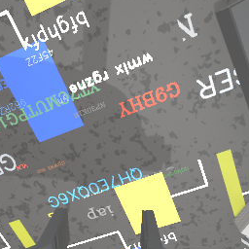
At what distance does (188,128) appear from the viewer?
18.0 cm

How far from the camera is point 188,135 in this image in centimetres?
18.2

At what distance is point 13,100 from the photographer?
0.588 ft

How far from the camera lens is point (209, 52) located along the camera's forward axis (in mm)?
165

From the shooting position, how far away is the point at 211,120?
17.8 centimetres
